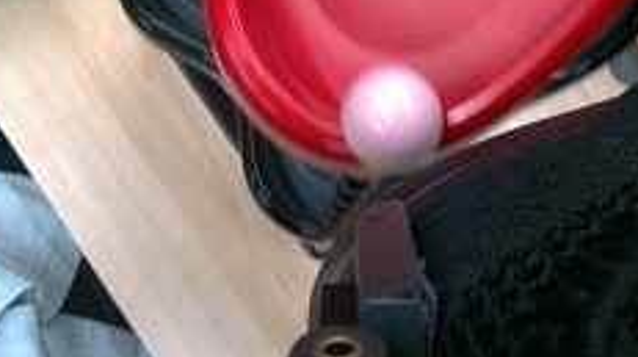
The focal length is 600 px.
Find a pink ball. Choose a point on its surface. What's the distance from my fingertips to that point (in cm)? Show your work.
Where the fingertips would meet: pixel (416, 242), depth: about 11.2 cm
Pink ball: pixel (393, 117), depth: about 18.9 cm
Forward = object depth - fingertip depth = 18.9 - 11.2 = 7.7 cm
Right of the fingertips: about -0.1 cm
Down from the fingertips: about -3.5 cm
Distance = sqrt(forward^2 + right^2 + down^2) = sqrt(7.7^2 + (-0.1)^2 + (-3.5)^2) = 8.5 cm
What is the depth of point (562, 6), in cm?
20.7
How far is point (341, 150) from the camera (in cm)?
21.0
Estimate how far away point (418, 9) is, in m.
0.213
